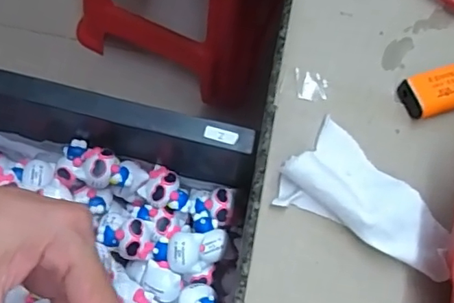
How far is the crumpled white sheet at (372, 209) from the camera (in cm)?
26.8
